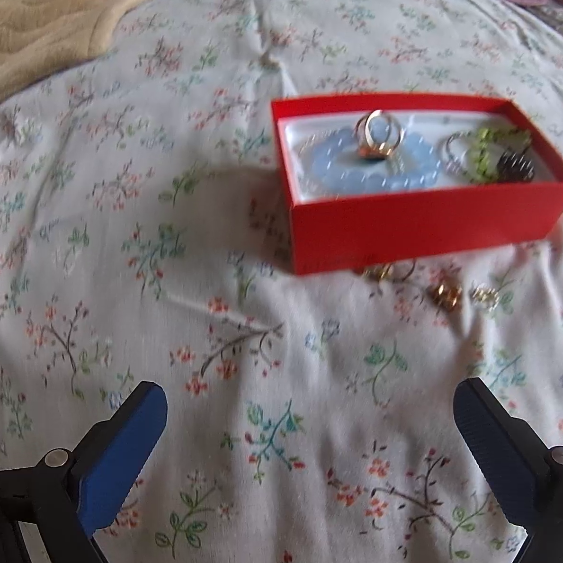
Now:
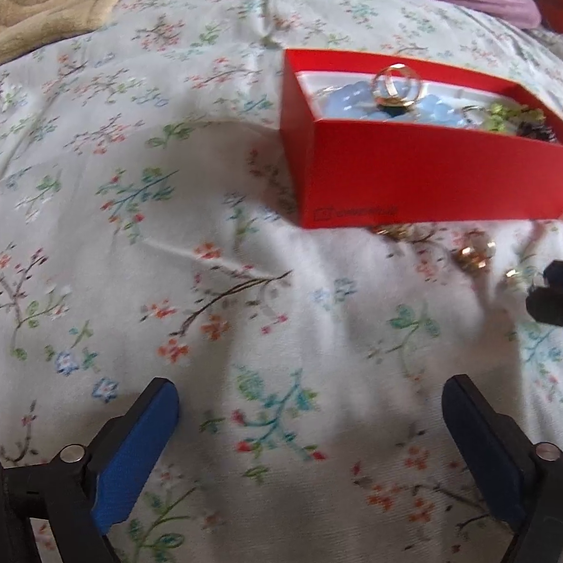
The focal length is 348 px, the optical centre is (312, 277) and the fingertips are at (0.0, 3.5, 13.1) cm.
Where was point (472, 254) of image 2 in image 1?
[446, 292]
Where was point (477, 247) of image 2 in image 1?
[450, 286]
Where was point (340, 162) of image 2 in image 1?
[319, 230]
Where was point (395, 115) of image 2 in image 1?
[375, 164]
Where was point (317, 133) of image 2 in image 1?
[293, 215]
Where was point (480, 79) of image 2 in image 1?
[468, 102]
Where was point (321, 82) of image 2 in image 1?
[307, 129]
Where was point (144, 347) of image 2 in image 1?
[174, 385]
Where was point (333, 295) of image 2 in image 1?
[320, 337]
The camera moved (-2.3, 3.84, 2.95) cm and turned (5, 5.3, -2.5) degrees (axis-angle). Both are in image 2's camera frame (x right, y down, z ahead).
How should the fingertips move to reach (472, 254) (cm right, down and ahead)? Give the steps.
Match in image 1: (446, 292)
Lens distortion: noticeable, but triangulation still works here
Corrected for the turn = (446, 292) rotated by (-5, -5.3, 2.5) degrees = (410, 327)
Shift in y = 327 - 254 = 73 px
Pixels from centre = 327 - 277 = 50 px
Depth = (focal length × move down - pixels from centre × move ahead) / shift = (348 × 3.84 - 50 × 2.95) / 73 = (1336.32 - 147.5) / 73 = 1188.82 / 73 = 16.3 cm
Right of the camera ≈ 8.1 cm
Down from the camera ≈ -1.2 cm
Offset = (right, down, depth) - fingertips = (8.1, -1.2, 16.3) - (0.0, 3.5, 13.1) = (8.1, -4.7, 3.2) cm
Between the fingers? no
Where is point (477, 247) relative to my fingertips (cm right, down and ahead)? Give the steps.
Match in image 1: (450, 286)
Lens distortion: noticeable, but triangulation still works here
Corrected for the turn = (450, 286) rotated by (-5, -5.3, 2.5) degrees = (414, 321)
Shift in y = 321 - 247 = 74 px
Pixels from centre = 321 - 277 = 44 px
Depth = (focal length × move down - pixels from centre × move ahead) / shift = (348 × 3.84 - 44 × 2.95) / 74 = (1336.32 - 129.8) / 74 = 1206.52 / 74 = 16.3 cm
Right of the camera ≈ 8.3 cm
Down from the camera ≈ -1.5 cm
Offset = (right, down, depth) - fingertips = (8.3, -1.5, 16.3) - (0.0, 3.5, 13.1) = (8.3, -5.0, 3.2) cm
Between the fingers? no
